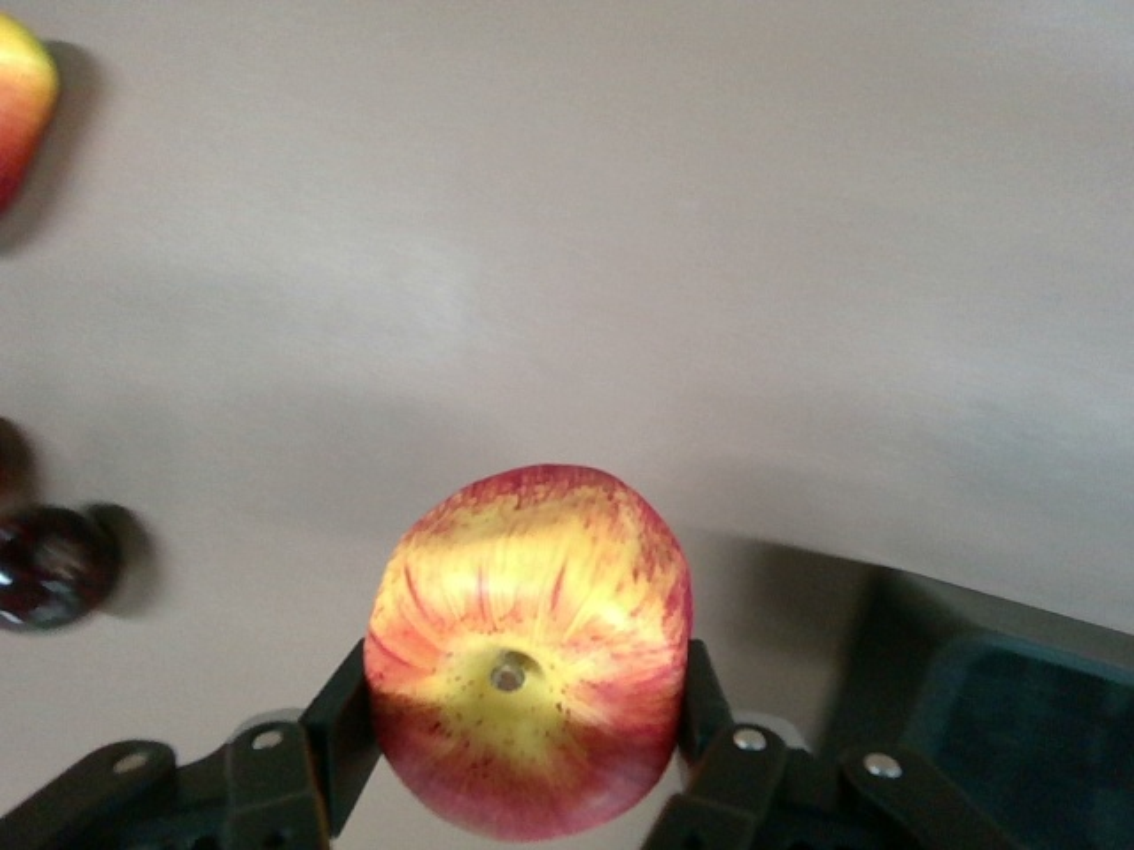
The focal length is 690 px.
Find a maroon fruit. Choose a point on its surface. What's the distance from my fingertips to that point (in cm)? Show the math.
Where the fingertips would meet: pixel (529, 692), depth ≈ 16.4 cm
Maroon fruit: pixel (55, 564), depth ≈ 31.3 cm
Ahead = object depth - fingertip depth = 31.3 - 16.4 = 14.9 cm
Right of the fingertips ≈ -22.8 cm
Down from the fingertips ≈ -0.2 cm
Distance = sqrt(ahead^2 + right^2 + down^2) = sqrt(14.9^2 + (-22.8)^2 + (-0.2)^2) = 27.2 cm
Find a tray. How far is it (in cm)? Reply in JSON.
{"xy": [1010, 707], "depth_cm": 30.6}
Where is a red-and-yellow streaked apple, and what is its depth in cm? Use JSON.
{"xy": [528, 647], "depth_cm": 12.6}
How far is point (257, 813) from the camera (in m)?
0.088
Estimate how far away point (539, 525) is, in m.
0.135
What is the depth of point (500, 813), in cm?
13.1
